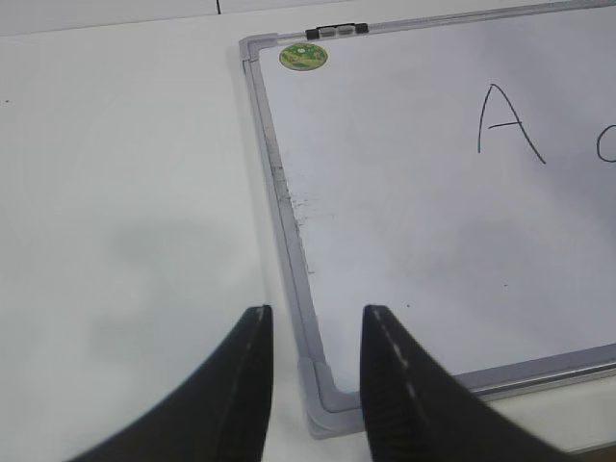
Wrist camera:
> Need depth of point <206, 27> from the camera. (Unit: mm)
609
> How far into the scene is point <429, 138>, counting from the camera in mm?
464
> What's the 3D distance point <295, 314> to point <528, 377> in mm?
163
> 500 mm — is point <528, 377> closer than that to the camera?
Yes.
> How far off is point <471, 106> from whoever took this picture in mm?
493
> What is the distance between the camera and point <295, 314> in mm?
348
